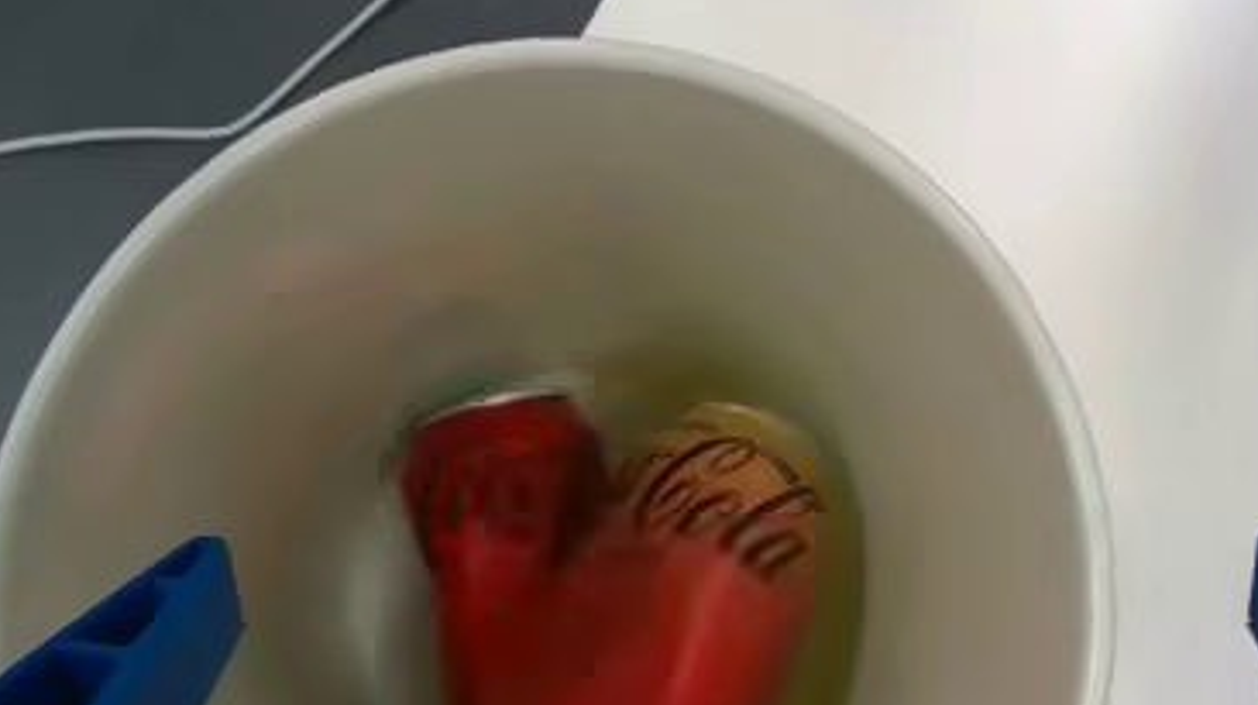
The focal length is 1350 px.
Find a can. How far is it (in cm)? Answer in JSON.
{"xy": [671, 644], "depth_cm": 33.5}
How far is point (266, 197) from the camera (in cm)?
28.2
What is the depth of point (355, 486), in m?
0.39
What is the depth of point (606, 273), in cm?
37.8
